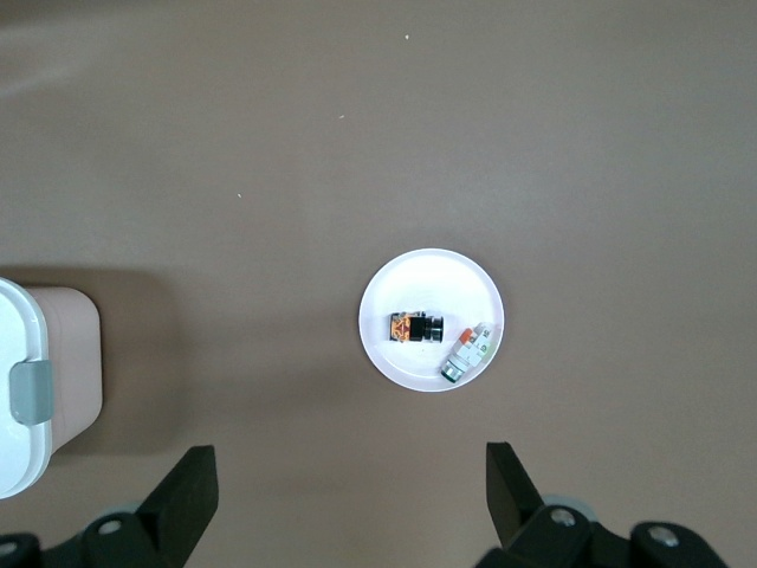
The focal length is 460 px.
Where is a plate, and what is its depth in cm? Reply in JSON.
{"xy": [440, 283], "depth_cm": 59.6}
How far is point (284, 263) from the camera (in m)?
0.60
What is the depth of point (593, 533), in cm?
10.0
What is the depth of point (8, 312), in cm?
45.8
